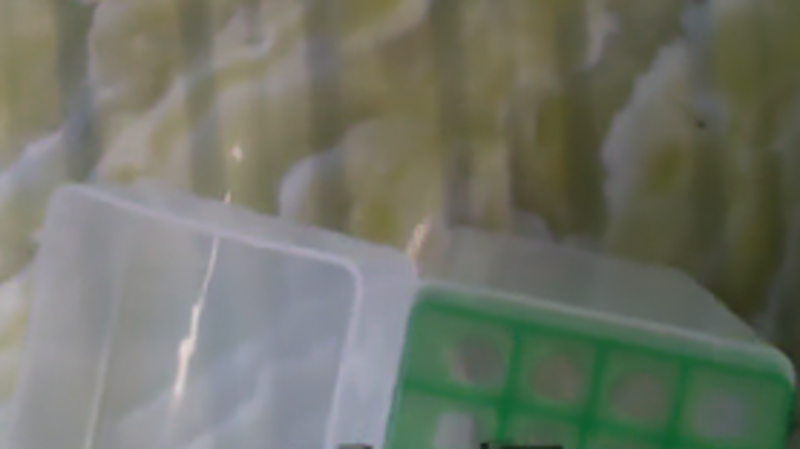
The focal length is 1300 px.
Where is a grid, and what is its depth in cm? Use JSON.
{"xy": [479, 389], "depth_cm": 27.6}
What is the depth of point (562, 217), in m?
0.41
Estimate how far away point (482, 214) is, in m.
0.41
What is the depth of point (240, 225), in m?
0.41
